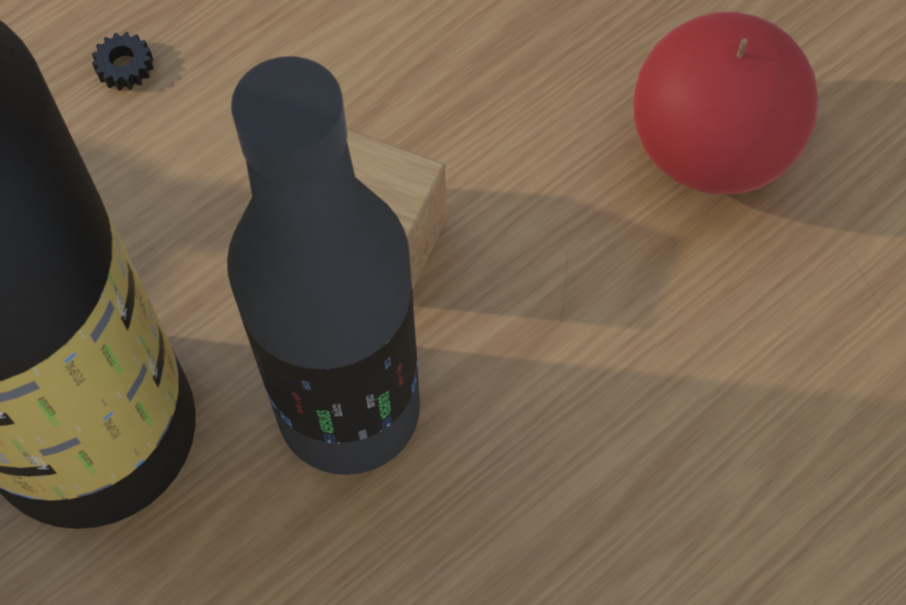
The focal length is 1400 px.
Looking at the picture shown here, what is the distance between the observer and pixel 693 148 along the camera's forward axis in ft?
1.899

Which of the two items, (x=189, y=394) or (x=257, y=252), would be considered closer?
(x=257, y=252)

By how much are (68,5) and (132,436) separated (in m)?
0.258

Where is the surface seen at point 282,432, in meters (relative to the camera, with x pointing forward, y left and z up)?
(0.570, 0.069, -0.053)

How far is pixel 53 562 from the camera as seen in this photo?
0.559m

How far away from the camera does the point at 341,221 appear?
415mm

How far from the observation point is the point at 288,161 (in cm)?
37.5

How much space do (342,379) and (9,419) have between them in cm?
10.9

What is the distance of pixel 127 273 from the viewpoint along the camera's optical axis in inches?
18.26

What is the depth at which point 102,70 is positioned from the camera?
64.7 centimetres

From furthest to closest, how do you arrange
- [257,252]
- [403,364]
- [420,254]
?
[420,254]
[403,364]
[257,252]

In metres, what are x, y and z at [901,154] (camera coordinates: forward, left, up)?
(0.636, -0.203, 0.067)

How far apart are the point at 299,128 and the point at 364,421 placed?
6.86 inches

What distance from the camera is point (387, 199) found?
0.570m

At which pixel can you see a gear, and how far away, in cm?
(117,51), 65.5 cm

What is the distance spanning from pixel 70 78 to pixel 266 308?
0.265 metres

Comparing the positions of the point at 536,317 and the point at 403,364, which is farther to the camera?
the point at 536,317

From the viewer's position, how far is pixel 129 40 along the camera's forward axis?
65.4 cm
